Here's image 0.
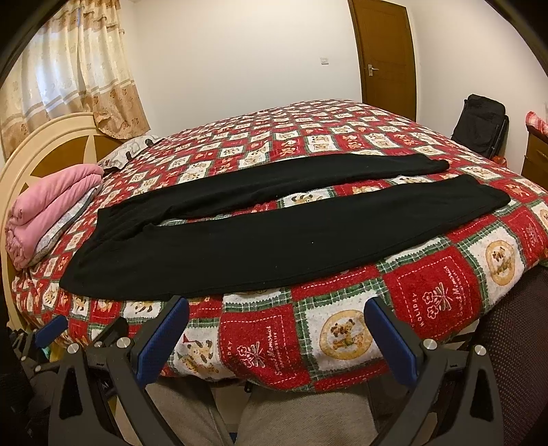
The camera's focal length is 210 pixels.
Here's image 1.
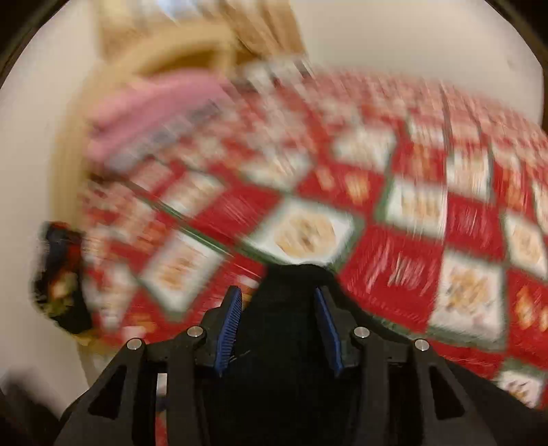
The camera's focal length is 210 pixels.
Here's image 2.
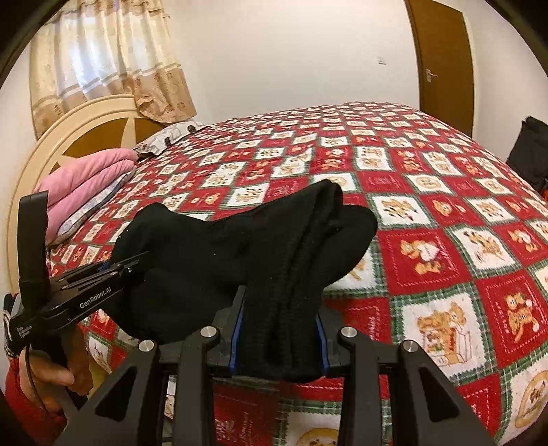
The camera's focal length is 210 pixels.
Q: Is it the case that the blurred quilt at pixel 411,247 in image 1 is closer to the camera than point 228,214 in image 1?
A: yes
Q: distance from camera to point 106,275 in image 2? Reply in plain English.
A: It's roughly 0.133 m from the lens.
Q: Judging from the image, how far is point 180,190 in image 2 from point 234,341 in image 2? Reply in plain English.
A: Straight line: 0.507 m.
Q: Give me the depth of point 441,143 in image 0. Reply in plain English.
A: About 0.472 m.
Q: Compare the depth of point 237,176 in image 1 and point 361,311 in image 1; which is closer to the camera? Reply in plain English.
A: Point 361,311 in image 1 is closer to the camera.
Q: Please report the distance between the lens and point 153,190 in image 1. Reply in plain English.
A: I'd say 0.353 m.
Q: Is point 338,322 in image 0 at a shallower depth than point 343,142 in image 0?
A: yes
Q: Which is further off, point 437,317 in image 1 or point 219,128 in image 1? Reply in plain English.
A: Point 219,128 in image 1 lies farther out.
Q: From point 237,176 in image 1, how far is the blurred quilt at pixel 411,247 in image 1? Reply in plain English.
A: About 0.245 m apart.
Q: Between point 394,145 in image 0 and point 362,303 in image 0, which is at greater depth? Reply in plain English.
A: Point 394,145 in image 0 is further.
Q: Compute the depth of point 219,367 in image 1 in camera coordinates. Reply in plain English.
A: Approximately 0.062 m.
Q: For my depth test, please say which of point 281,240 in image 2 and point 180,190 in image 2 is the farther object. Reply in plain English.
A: Point 180,190 in image 2 is more distant.
